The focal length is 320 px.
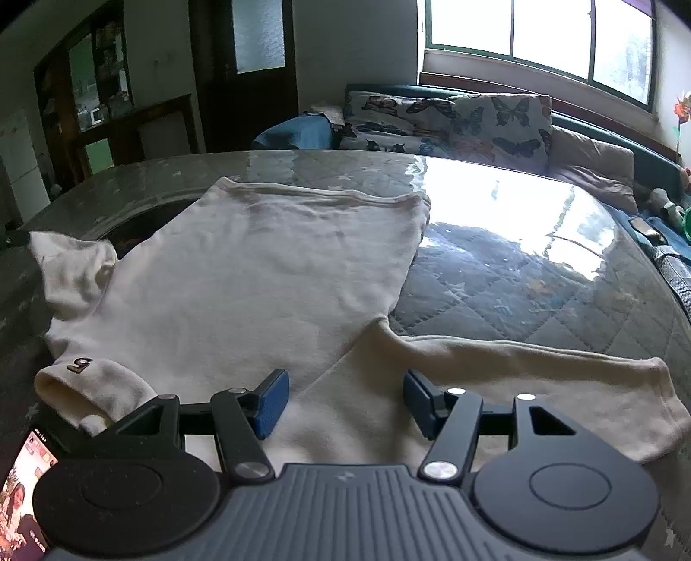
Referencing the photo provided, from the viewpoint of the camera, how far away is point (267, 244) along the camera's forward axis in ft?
0.93

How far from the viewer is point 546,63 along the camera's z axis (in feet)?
5.24

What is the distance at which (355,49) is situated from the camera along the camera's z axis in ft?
4.94

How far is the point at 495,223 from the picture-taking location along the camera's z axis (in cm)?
32.0

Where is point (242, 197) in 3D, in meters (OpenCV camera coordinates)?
(-0.128, -0.129, 0.374)

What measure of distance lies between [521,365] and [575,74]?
2.83 metres

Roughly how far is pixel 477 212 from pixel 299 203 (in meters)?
0.20

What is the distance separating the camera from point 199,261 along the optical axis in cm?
27.4

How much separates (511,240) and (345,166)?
27.7 cm

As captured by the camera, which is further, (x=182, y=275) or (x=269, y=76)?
(x=269, y=76)

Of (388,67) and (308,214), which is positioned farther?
(388,67)

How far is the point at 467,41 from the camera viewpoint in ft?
5.70

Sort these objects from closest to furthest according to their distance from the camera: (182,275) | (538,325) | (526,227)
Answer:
(538,325), (182,275), (526,227)

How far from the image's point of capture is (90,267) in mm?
254

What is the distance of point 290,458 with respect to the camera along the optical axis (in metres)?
0.13

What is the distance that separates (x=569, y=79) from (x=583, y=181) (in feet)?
3.84

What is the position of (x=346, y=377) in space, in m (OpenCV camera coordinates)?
(0.001, 0.041, 0.170)

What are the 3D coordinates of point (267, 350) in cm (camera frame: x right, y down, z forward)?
(-4.7, 2.9, 18.8)

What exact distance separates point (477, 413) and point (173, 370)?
173mm

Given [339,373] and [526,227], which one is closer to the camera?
[339,373]

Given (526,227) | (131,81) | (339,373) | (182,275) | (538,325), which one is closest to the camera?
(339,373)

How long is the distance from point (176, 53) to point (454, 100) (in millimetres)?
2097

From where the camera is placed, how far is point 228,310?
219 mm
